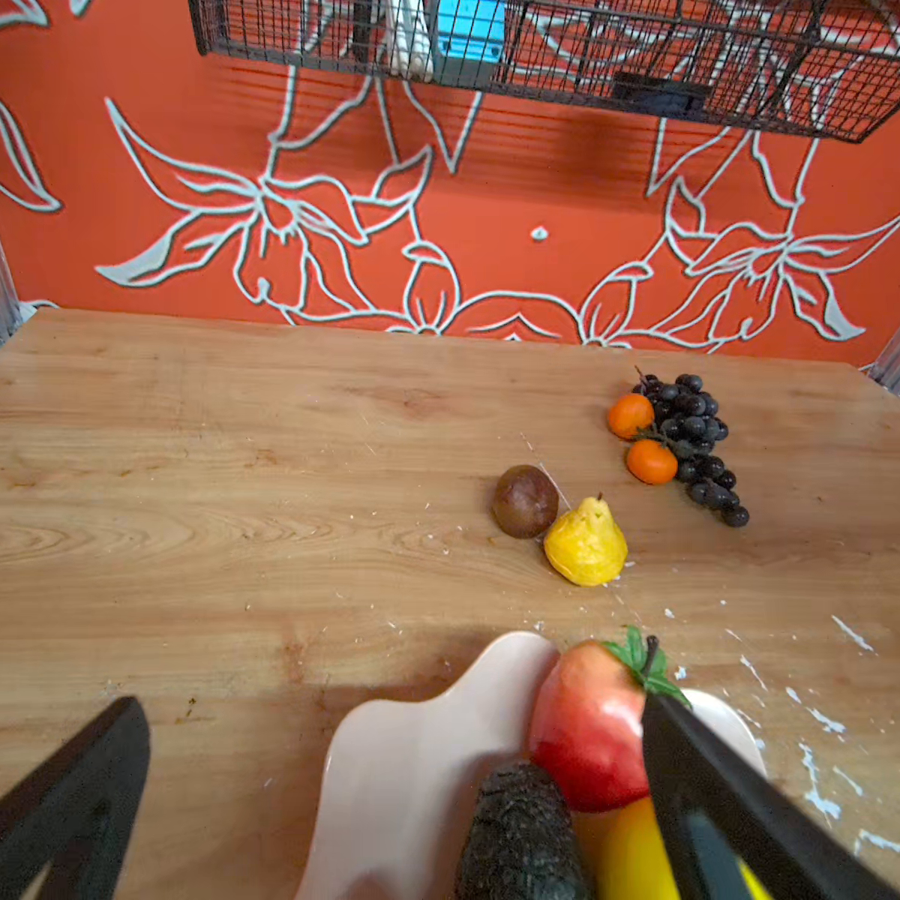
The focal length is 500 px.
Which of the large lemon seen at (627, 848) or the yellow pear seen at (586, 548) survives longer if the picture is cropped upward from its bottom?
the yellow pear
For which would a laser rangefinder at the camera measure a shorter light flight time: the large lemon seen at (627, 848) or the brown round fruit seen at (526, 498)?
the large lemon
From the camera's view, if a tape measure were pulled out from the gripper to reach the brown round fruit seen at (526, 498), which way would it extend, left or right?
right
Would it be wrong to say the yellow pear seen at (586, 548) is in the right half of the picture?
no
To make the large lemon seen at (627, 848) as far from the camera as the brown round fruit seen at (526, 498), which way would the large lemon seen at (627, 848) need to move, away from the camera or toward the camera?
away from the camera
